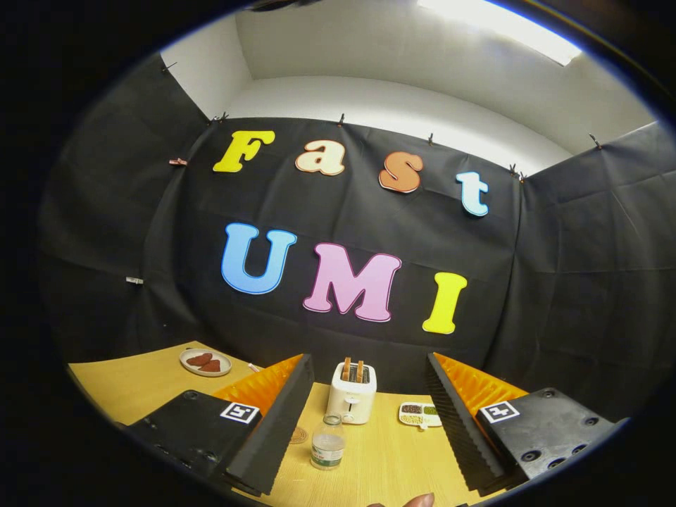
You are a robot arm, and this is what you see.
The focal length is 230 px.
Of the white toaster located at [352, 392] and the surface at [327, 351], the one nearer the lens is the white toaster located at [352, 392].
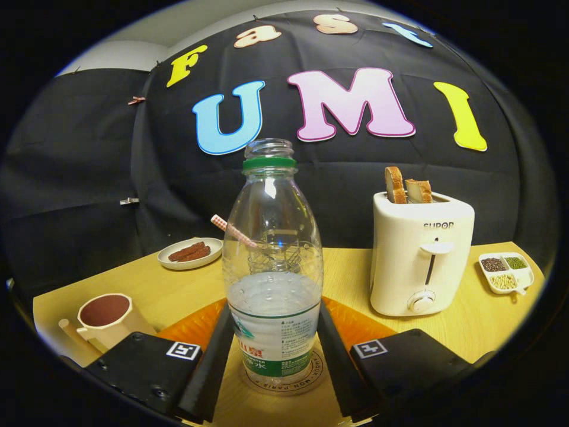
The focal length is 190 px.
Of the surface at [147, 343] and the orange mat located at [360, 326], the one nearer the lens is the surface at [147, 343].
